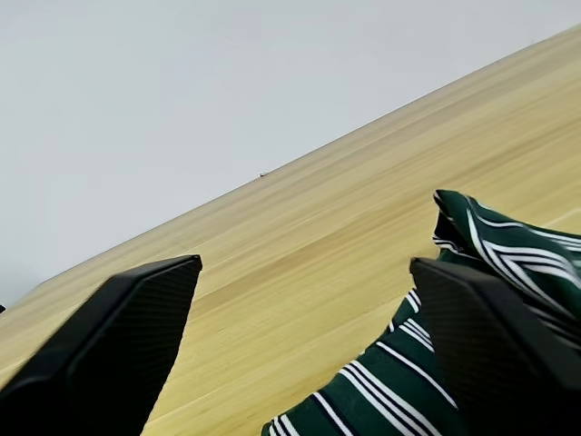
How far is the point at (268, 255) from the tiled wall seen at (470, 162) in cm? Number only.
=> not in this picture
